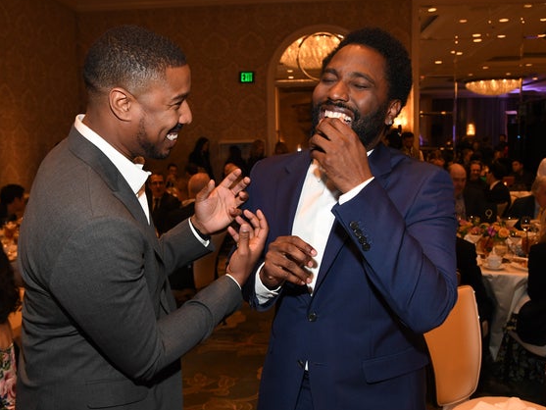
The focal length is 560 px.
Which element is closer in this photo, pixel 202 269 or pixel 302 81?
pixel 202 269

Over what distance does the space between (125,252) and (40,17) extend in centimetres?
897

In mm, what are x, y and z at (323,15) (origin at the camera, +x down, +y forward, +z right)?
(-3313, 9862, 890)

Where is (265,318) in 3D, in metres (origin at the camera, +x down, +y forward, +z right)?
(1.10, 5.48, -0.08)

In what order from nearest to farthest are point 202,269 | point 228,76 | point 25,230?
point 25,230
point 202,269
point 228,76

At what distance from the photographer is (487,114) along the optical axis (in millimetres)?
11654

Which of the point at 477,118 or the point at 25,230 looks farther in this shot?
the point at 477,118

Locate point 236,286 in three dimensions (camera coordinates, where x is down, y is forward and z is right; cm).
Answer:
(21, 142, -9)

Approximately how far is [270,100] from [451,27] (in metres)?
3.47

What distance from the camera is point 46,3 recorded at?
9014mm

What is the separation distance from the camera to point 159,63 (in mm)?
1236

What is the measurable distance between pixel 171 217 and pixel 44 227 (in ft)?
12.8

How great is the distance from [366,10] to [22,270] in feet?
31.2

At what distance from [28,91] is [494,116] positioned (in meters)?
8.90

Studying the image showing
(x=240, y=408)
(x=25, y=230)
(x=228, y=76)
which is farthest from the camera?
(x=228, y=76)

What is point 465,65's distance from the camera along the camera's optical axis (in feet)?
35.4

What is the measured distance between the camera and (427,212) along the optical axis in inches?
54.1

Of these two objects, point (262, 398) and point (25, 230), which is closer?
point (25, 230)

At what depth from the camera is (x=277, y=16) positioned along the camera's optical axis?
9975 millimetres

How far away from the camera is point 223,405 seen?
363cm

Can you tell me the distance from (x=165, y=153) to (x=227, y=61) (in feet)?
30.1

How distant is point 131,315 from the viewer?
1.12 metres

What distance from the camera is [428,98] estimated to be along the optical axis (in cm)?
1052
